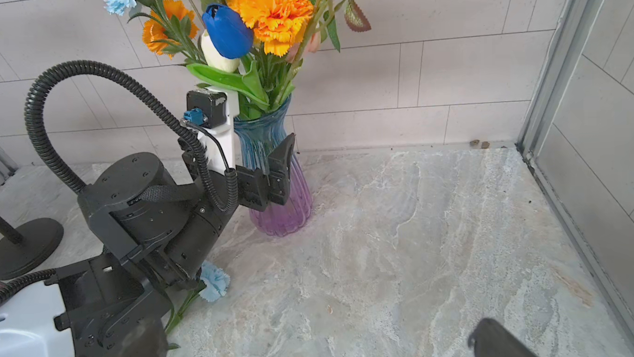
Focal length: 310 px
Prompt: Pulling a blind down over this picture from the top, which disappears first: the tulip @ (228, 32) or the vase @ (281, 213)?
Response: the tulip

Prompt: If the camera moved only as far as the tulip @ (228, 32) is away, would it still fall short of the vase @ (281, 213)?
Response: yes

Prompt: If the picture were flipped upside down, would the tulip @ (228, 32) be above the vase @ (281, 213)?
Response: no

